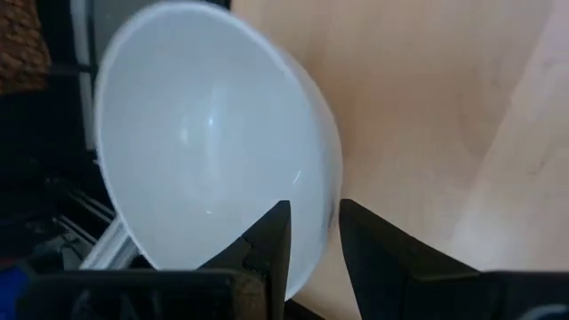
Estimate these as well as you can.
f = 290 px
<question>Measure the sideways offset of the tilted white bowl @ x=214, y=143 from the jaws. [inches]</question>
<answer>2.3 inches left</answer>
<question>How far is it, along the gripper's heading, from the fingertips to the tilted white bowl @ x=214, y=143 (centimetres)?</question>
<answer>9.0 centimetres</answer>
